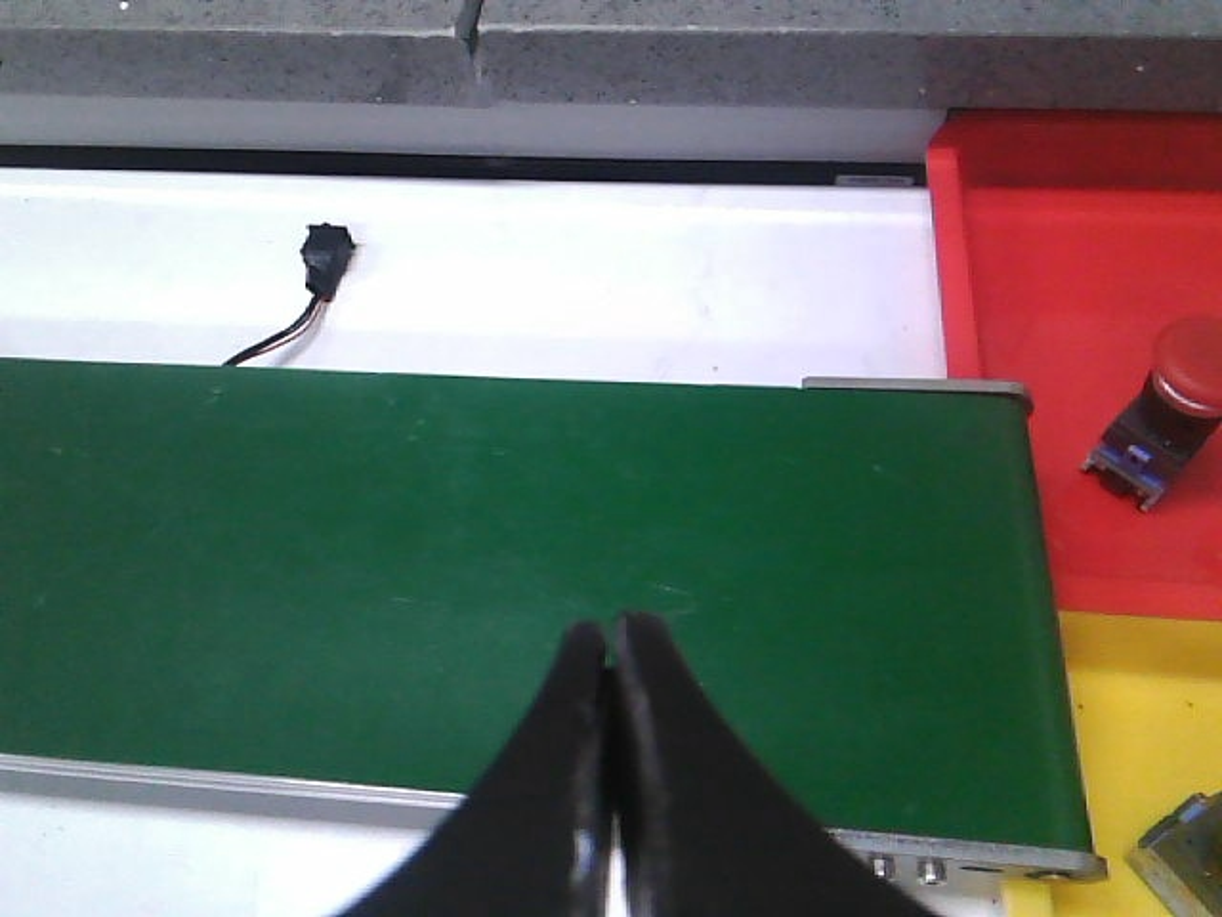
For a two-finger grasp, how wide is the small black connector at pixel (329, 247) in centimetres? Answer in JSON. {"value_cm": 2.3}
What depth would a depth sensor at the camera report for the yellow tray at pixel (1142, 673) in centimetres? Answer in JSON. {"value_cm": 33.8}
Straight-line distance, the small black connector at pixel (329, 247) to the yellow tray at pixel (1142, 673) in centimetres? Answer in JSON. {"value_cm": 39.5}
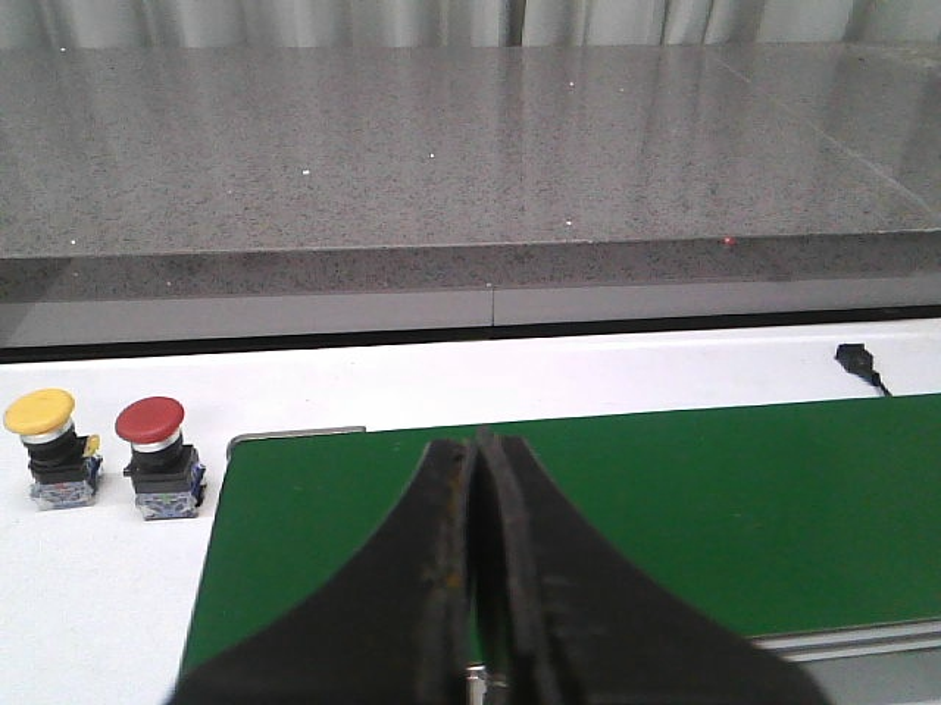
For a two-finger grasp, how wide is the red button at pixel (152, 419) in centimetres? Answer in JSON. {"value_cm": 3.7}
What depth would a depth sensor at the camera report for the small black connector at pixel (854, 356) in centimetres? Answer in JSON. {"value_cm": 58.9}
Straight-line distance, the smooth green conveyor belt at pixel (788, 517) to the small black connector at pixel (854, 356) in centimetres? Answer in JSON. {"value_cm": 26.7}
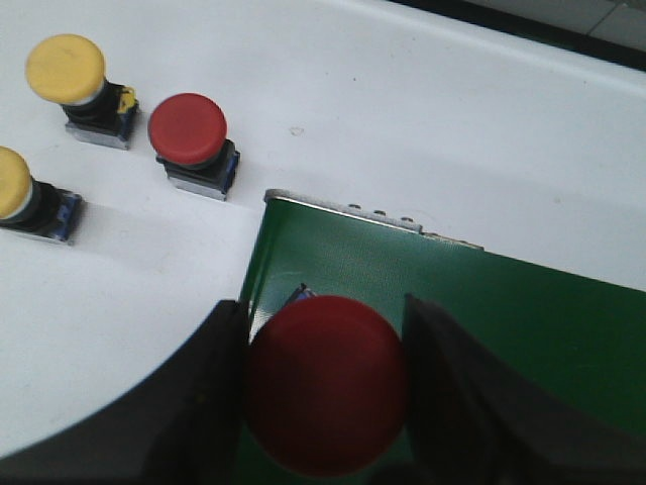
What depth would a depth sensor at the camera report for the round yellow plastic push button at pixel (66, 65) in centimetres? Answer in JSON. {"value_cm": 25.1}
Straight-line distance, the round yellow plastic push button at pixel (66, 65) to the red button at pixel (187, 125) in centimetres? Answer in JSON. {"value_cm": 6.9}
